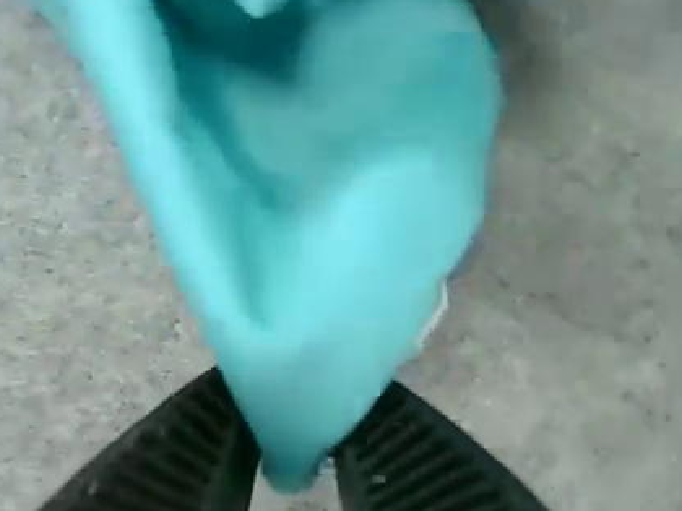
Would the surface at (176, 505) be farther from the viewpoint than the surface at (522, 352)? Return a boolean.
false
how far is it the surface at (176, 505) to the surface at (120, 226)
4.1 inches
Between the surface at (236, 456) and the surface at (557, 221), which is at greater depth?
the surface at (557, 221)
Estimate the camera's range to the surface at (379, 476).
3.8 inches
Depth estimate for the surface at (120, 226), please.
7.2 inches
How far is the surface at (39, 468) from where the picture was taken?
7.9 inches
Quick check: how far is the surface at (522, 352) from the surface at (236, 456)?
4.1 inches
